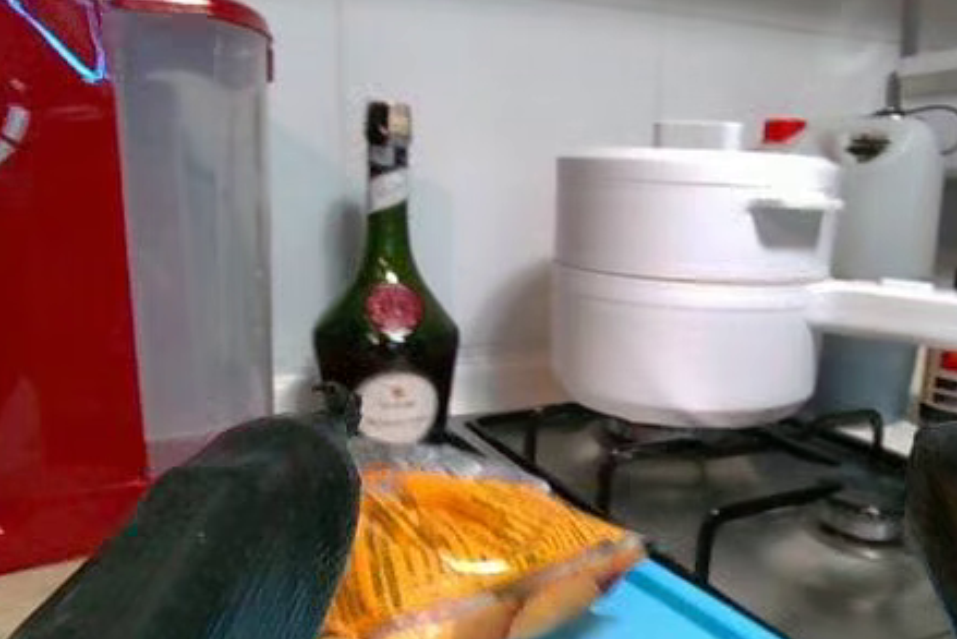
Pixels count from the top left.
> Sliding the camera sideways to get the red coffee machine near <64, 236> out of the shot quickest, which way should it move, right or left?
right
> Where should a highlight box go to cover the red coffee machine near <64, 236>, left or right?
left
